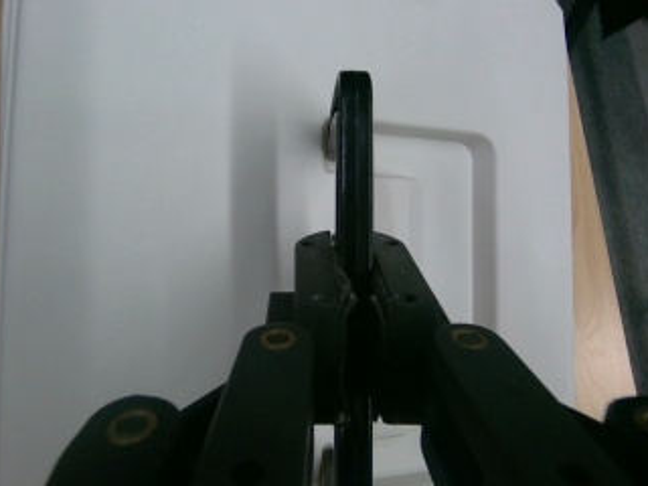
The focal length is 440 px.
Between the spot at <616, 67> and the spot at <574, 128>, which is further from where the shot was taken?
=> The spot at <616, 67>
closer one? the spot at <584, 302> / the spot at <420, 325>
=> The spot at <420, 325>
I'm trying to tell which is farther from the camera, the spot at <574, 63> or the spot at <410, 371>.
=> The spot at <574, 63>
Estimate depth: the spot at <594, 102>.
=> ~1462 mm
